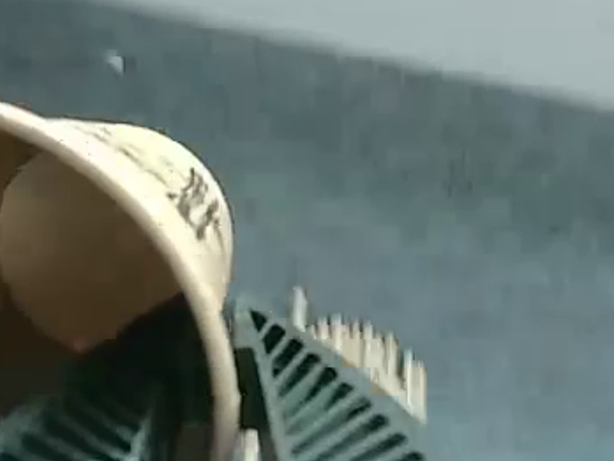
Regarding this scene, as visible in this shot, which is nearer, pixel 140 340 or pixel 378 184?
pixel 140 340

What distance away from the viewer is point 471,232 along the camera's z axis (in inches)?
18.11

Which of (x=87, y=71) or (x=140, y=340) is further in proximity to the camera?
(x=87, y=71)

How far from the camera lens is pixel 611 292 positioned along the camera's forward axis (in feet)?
1.484

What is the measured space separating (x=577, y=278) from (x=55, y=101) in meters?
0.319

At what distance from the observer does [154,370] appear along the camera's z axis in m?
0.112

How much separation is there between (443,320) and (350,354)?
0.056m

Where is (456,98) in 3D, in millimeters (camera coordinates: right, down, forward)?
(94, -84, 502)

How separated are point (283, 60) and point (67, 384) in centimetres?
41.7

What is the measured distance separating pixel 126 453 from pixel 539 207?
410 millimetres

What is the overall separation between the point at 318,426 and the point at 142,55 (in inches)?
16.76

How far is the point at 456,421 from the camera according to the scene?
408mm

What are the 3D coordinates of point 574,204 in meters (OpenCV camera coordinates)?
(0.158, -0.016, 0.477)

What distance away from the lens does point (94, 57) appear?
48.6cm

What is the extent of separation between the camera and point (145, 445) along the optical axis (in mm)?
98

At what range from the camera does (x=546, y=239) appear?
18.26 inches

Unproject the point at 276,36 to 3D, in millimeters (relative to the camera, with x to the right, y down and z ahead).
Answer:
(-20, -126, 508)

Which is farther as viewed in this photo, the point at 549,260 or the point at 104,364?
the point at 549,260

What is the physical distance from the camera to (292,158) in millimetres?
469

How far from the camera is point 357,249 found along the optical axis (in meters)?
0.446

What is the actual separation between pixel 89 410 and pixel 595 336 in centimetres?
38.4
